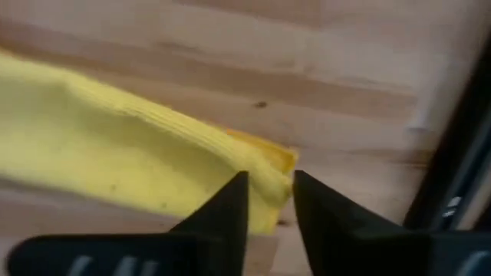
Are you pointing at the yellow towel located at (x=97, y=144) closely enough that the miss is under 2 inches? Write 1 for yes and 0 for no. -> 0
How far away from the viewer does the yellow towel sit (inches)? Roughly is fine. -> 6 inches
